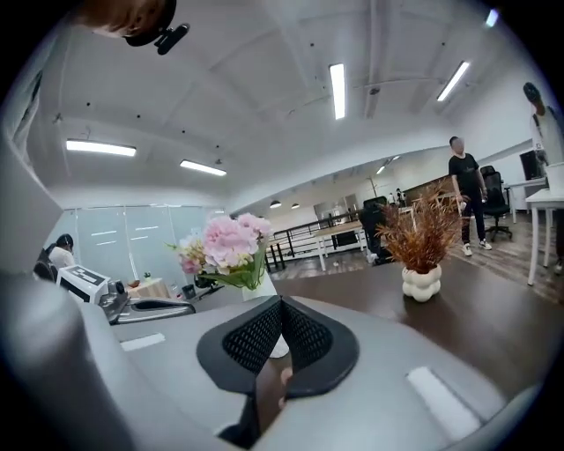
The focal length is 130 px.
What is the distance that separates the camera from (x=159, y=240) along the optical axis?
2412 mm

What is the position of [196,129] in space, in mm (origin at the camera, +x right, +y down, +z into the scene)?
(-1883, -2200, 2279)

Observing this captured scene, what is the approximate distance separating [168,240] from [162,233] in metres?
0.21

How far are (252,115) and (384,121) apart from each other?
3.39 metres

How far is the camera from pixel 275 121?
2760 mm

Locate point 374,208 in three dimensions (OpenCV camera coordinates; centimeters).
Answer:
(114.6, -23.3, 142.8)

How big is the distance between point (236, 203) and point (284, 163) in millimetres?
2098

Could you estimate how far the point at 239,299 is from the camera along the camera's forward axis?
56.7 centimetres

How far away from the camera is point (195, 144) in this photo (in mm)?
2651

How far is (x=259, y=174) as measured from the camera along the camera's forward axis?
4.02m

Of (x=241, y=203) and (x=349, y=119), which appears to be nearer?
(x=349, y=119)

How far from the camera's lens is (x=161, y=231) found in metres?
2.49

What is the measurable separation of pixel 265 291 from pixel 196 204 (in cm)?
421.4

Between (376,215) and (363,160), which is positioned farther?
(363,160)

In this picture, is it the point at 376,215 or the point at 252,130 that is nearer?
the point at 376,215

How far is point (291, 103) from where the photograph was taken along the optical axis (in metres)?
2.31

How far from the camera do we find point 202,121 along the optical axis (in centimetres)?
214.5

